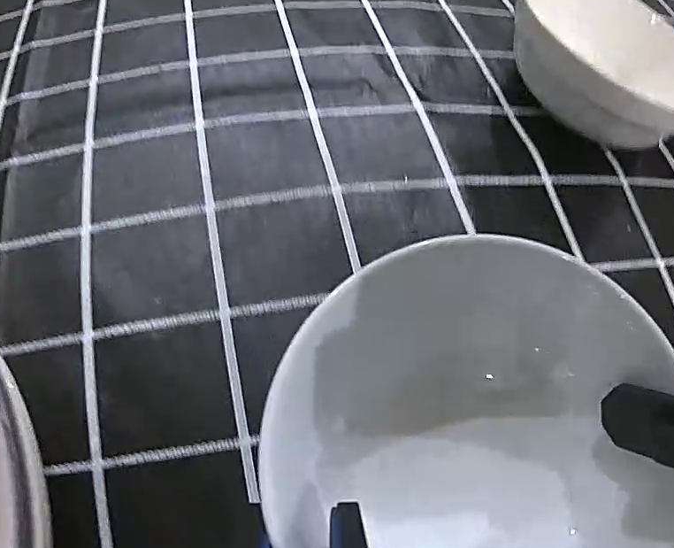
- The white grid at <158, 178> or point <96, 476>, farther from camera?
= white grid at <158, 178>
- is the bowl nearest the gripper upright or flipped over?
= it's upright, with its open side facing up.
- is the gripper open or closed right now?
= it's open
- I want the one farther from the camera, point <341, 127> or the plain white bowl at <477, 451>.
= point <341, 127>
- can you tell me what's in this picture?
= a robot gripper's dark fingertips are over a white bowl on a black cloth with white grid lines, with another white bowl at the top right and part of a round rim at the left edge.
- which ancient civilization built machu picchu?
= the inca built machu picchu in the 15th century.
- Judging from the image, how far is point <236, 80> from the white grid at <158, 178>? (in centimeters)
= 7
